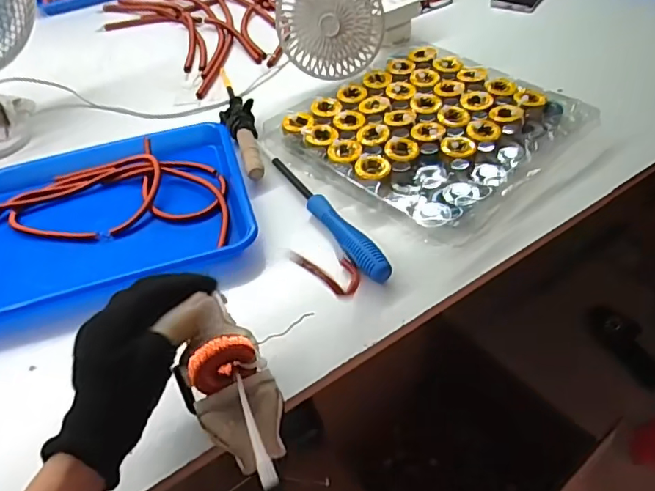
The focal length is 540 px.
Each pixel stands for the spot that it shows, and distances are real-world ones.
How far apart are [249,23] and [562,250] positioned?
39.66 inches

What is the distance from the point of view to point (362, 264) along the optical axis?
518 millimetres

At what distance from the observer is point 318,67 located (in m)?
0.765

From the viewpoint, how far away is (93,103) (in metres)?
0.837

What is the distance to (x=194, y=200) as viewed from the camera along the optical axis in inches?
25.55

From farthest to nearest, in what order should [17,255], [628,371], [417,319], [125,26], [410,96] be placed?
[628,371], [125,26], [410,96], [17,255], [417,319]

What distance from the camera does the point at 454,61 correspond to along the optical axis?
2.418ft

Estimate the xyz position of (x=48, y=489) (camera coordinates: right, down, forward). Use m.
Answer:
(-0.157, 0.138, 0.311)

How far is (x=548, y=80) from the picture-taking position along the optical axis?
0.769m

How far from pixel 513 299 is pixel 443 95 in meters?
0.992

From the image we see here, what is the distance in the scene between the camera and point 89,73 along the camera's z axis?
907 millimetres

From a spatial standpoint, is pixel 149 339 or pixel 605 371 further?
pixel 605 371

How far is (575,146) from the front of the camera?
24.08 inches

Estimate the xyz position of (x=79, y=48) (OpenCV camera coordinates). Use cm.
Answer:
(-43.9, -35.0, 97.7)

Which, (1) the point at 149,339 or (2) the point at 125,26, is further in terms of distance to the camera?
(2) the point at 125,26

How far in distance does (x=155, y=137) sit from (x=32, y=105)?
0.924 feet

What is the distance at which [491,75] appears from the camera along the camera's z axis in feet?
2.288

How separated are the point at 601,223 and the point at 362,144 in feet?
3.337

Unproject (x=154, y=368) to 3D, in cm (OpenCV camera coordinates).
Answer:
(-11.1, 7.9, 35.1)

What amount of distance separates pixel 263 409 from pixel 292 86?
1.807 ft

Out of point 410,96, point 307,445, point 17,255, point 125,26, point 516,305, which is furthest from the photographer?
point 516,305

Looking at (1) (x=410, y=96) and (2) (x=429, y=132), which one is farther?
(1) (x=410, y=96)

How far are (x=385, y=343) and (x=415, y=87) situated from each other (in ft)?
1.222
